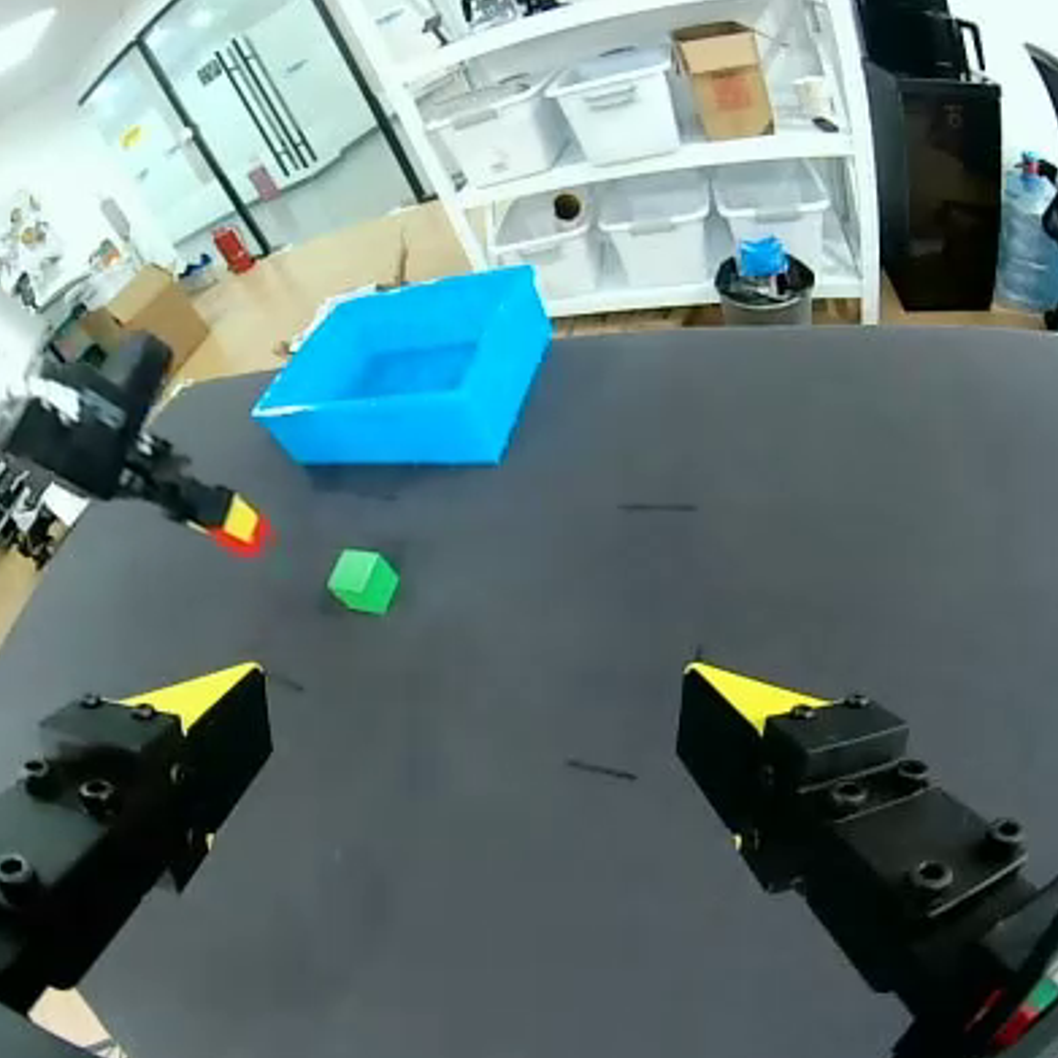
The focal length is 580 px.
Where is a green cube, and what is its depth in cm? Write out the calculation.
Position in the image: (363, 580)
Opposite edges: (333, 568), (393, 593)
Size in pixels = sqrt((393 - 333)^2 + (593 - 568)^2) = 65 px
True size: about 4.3 cm
Depth = focal length * true size / size in pixels = 580 * 4.3 / 65 = 38.4 cm
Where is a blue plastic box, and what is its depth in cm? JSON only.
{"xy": [412, 377], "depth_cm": 54.0}
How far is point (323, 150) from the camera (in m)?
3.27
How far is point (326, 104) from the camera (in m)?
3.02
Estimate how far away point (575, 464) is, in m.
0.39
